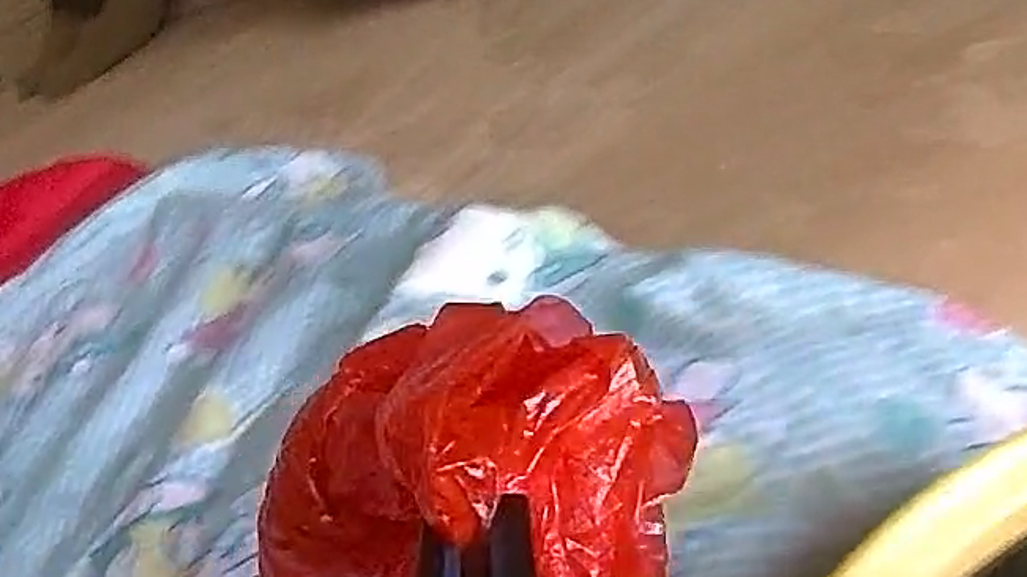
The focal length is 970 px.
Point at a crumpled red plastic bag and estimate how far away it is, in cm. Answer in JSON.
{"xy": [472, 457], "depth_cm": 12.3}
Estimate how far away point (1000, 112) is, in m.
0.449
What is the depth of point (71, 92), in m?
1.516
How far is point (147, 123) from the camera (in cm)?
110.0
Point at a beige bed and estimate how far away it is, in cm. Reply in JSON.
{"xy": [854, 63], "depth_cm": 55.7}
